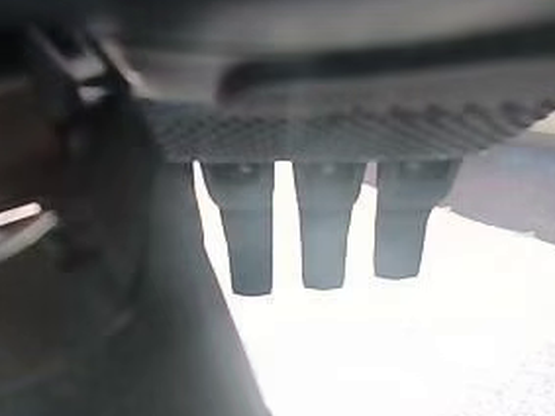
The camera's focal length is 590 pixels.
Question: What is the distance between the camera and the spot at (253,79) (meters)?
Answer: Maybe 0.058 m.

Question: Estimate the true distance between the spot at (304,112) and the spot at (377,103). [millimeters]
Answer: I get 8 mm.

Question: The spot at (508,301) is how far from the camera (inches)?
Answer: 28.1 in.

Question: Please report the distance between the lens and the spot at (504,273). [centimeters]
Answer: Roughly 76.7 cm from the viewpoint.

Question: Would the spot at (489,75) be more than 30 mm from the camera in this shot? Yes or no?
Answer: yes

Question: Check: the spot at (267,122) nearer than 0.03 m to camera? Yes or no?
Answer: no

